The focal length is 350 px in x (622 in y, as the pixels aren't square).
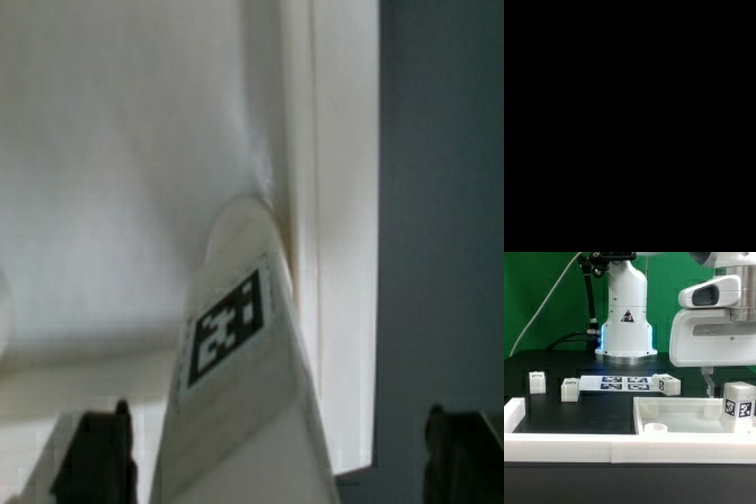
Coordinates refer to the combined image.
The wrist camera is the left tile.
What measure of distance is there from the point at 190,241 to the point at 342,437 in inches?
2.90

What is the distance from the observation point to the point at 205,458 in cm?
6.6

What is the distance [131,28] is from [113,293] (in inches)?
2.29

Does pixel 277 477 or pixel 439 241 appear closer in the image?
pixel 277 477

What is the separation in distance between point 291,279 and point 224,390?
5.8 cm

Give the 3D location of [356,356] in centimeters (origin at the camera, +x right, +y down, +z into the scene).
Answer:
(3.7, 2.3, 13.1)

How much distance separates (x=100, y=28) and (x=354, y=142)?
9.2cm

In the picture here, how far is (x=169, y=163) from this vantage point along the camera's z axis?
136mm

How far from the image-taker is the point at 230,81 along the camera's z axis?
0.13 meters

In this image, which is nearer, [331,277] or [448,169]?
[331,277]

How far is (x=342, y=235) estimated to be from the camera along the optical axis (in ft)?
0.40

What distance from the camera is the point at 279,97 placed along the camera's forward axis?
135 millimetres

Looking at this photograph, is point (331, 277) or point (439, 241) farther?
point (439, 241)

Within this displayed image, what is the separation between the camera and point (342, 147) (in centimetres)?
11.6

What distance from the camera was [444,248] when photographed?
6.19 inches

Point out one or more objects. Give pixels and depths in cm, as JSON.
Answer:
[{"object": "leg", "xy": [237, 361], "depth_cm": 7.9}]

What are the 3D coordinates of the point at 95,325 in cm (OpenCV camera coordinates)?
(-6.5, 1.8, 14.5)

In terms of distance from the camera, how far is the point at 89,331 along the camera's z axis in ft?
0.47
